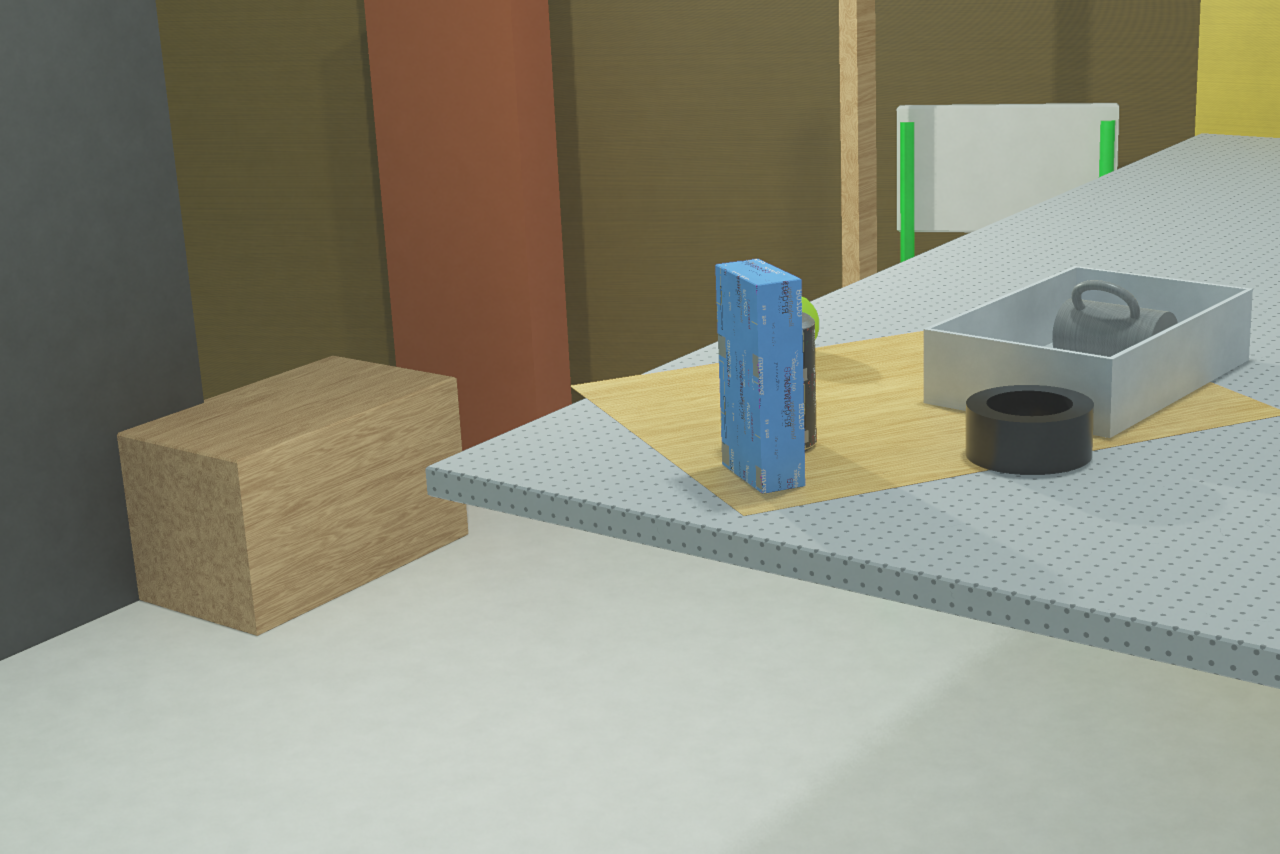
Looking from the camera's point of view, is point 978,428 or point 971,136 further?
point 971,136

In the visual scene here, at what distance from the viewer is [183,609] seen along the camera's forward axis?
12.029 feet

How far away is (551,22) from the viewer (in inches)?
174.31

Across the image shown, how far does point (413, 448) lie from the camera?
382.5cm

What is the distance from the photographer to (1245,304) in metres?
1.939

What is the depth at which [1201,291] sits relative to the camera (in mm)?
1979

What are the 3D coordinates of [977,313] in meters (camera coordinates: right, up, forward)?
(0.338, 0.114, 1.922)

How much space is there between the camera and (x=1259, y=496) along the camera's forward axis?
159.8cm

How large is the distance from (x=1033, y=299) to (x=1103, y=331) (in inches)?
4.29

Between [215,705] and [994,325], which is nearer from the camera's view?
[994,325]

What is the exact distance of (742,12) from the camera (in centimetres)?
432.2

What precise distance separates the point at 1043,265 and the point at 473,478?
96.3 cm

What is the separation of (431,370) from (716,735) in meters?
1.508

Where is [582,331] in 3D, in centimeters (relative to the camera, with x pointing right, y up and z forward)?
(-13.9, 23.1, 464.8)

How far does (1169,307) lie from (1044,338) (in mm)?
132

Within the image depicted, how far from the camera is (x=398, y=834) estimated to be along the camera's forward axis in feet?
9.331

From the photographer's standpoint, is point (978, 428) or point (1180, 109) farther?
point (1180, 109)

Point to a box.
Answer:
[761, 374]
